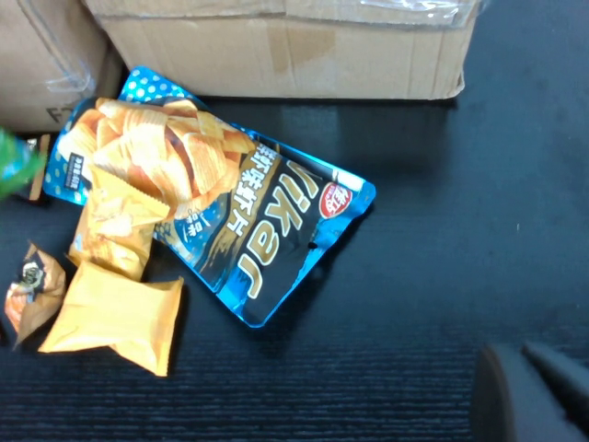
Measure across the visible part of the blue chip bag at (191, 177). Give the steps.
Real size ≈ 22.8 cm
Edge pixels: (80, 104), (318, 260)
Size in the image = √((318 − 80)² + (260 − 104)²) = 285 px
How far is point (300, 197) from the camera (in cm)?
41.4
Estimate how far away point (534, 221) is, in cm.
42.2
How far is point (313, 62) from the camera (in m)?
0.447
